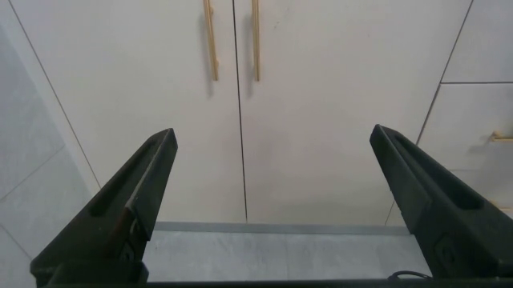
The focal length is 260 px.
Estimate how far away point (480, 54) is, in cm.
46.1
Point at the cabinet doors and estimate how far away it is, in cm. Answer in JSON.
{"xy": [321, 120], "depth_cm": 54.3}
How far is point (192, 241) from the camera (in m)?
0.811
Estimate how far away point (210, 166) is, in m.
0.617
